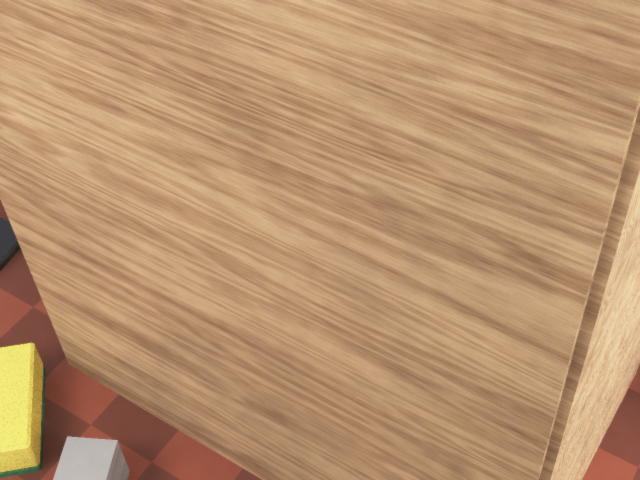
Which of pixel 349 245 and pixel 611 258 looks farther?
pixel 349 245

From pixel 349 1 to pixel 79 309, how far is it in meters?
0.369

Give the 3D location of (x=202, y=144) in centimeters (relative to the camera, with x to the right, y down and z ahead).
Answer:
(-5.1, -4.1, 40.3)

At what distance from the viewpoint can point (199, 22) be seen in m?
0.351

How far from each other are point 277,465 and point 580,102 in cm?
37.9

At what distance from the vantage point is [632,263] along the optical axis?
368 millimetres

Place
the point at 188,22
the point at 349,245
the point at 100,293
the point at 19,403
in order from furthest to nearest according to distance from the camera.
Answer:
the point at 19,403
the point at 100,293
the point at 349,245
the point at 188,22

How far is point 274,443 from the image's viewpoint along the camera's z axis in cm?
57.0

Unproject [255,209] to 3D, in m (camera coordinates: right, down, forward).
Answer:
(-0.028, -0.013, 0.412)

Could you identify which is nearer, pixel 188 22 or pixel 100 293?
pixel 188 22

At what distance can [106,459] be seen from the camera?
591 mm

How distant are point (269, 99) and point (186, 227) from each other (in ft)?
0.396

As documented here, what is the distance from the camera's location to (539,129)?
0.956ft

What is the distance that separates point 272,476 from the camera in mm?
608

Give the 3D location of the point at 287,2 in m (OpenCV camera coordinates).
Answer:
(-0.011, -0.081, 0.317)

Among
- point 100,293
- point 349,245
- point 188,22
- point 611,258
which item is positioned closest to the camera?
point 611,258

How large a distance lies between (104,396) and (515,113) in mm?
462

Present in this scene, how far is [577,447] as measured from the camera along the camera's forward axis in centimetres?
48.5

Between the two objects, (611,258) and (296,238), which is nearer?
(611,258)

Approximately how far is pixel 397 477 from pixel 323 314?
0.401ft

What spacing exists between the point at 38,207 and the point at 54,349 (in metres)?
0.194

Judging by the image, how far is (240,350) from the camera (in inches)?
20.19

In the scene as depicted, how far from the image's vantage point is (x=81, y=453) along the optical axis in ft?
1.952
